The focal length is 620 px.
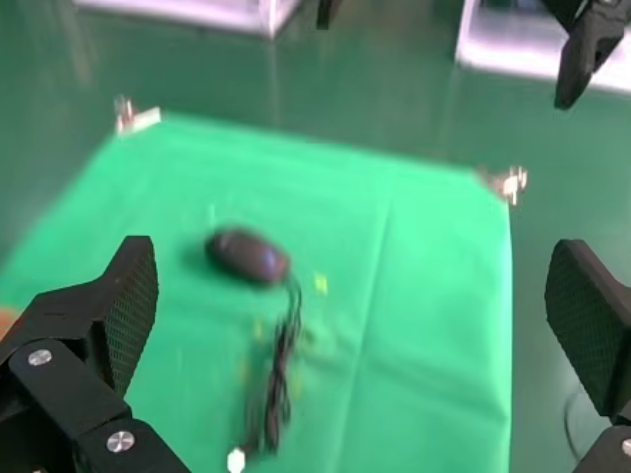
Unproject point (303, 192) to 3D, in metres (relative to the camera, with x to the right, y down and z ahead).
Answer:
(-0.017, -0.062, 0.871)

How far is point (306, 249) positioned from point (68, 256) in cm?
29.5

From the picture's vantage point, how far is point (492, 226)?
833 mm

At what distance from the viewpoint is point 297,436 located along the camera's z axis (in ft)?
1.985

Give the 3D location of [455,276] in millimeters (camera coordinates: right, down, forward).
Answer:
(172, 49, 762)

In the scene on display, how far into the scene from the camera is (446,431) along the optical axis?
2.018 feet

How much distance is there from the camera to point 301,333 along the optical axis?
2.270 ft

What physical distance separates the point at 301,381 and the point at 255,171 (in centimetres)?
36.0

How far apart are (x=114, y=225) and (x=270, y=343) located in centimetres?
28.5

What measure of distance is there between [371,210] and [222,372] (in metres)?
0.312

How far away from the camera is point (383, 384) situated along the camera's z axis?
648 millimetres

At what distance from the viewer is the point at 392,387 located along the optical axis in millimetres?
647

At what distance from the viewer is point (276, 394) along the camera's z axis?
627 millimetres

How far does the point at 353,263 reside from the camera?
0.772 metres

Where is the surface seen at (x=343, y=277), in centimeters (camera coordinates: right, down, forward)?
(3.4, 5.0, 75.5)

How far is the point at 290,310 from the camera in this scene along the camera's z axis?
0.713m
